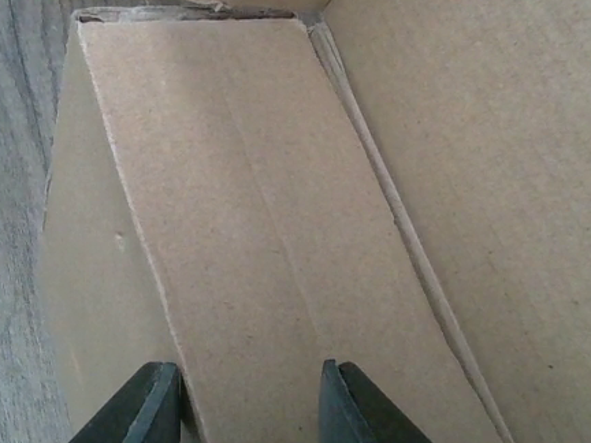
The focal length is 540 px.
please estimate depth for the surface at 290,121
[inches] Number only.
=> 5
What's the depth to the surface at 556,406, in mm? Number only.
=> 107
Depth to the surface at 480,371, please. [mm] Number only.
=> 117
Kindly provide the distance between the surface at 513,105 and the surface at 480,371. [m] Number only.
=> 0.05
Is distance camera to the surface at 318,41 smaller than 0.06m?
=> no
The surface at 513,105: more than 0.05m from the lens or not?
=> yes
